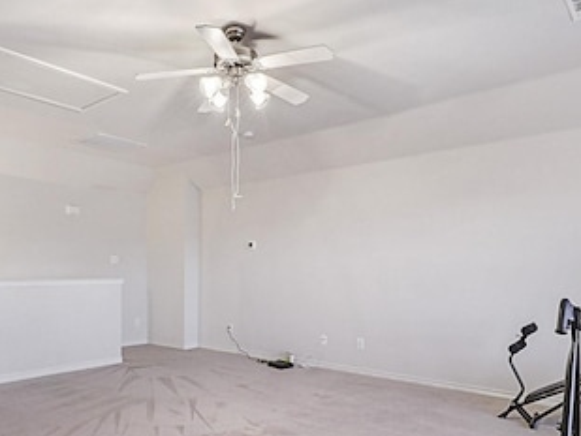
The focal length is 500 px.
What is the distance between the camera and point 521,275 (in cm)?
503

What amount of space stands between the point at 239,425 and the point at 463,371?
2639mm

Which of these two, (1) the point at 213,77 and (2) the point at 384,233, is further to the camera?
(2) the point at 384,233

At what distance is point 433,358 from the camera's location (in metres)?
5.42

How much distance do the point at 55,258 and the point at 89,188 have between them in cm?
115

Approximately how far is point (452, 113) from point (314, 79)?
4.97ft

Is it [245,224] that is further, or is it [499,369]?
[245,224]

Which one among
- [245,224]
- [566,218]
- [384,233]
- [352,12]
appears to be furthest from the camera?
[245,224]

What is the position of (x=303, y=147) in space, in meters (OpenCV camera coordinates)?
(0.12, -0.82, 6.22)

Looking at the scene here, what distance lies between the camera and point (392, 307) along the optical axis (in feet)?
19.0

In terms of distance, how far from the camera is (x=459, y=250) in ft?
17.7

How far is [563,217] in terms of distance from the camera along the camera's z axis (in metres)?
4.89

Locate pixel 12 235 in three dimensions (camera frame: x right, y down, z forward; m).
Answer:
(-3.60, 0.24, 6.04)

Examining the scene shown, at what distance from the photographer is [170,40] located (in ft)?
11.6

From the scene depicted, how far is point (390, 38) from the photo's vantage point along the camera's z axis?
370 cm

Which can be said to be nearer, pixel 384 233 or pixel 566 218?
pixel 566 218

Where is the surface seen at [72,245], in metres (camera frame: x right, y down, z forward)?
(-3.14, 0.41, 6.79)

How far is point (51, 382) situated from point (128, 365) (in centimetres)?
115

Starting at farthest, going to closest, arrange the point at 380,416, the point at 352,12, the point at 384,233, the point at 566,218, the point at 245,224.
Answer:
the point at 245,224 → the point at 384,233 → the point at 566,218 → the point at 380,416 → the point at 352,12

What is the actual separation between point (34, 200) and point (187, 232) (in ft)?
7.23

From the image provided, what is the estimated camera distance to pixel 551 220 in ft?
16.2

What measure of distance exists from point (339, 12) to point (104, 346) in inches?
186

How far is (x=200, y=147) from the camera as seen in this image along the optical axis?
6.43 metres
